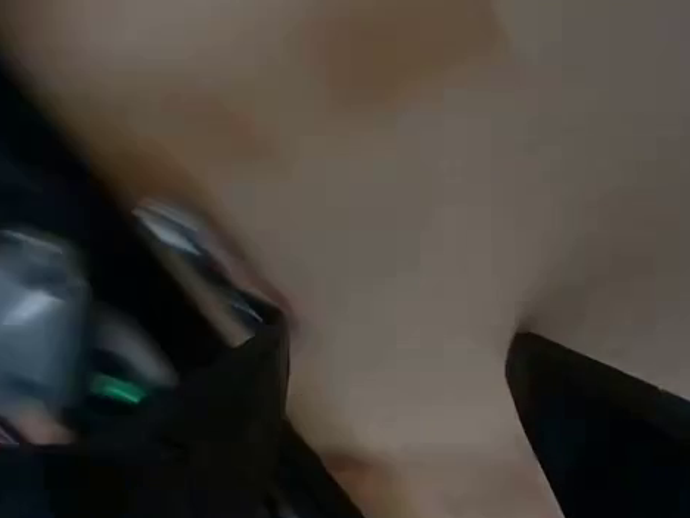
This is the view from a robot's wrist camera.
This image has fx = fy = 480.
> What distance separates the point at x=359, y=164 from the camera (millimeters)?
97 mm
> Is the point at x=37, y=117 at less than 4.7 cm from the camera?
nope
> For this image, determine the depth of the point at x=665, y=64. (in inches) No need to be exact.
3 in
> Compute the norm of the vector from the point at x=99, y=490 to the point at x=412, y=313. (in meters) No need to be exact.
0.08 m
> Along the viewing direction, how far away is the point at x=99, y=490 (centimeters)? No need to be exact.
4 cm
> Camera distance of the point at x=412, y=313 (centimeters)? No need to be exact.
11 cm
